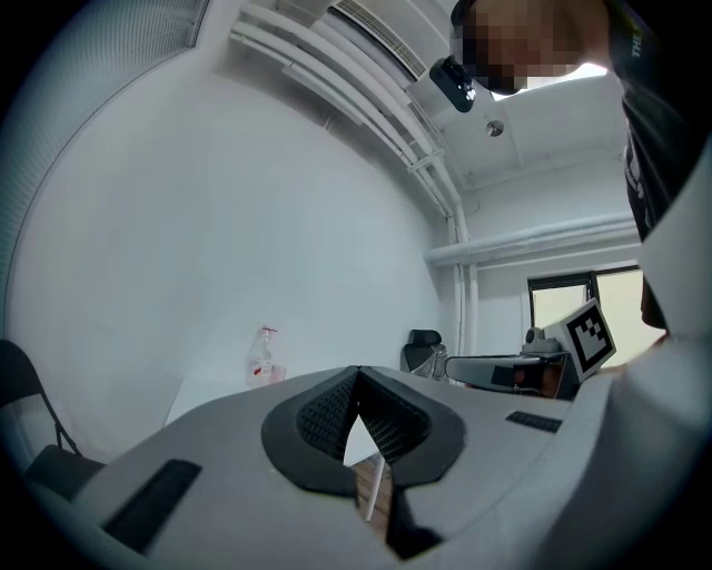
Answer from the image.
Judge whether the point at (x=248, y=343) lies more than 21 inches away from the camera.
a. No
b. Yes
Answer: b
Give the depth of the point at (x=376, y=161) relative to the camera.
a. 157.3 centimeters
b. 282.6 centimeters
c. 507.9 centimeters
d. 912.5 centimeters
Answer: a
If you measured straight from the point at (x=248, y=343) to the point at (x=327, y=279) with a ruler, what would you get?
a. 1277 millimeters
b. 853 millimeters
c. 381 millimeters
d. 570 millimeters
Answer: d
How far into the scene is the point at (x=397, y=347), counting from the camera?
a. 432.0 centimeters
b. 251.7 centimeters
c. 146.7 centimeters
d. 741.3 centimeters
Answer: c
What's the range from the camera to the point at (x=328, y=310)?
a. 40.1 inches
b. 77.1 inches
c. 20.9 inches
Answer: a
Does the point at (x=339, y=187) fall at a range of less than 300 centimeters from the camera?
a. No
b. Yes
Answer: b
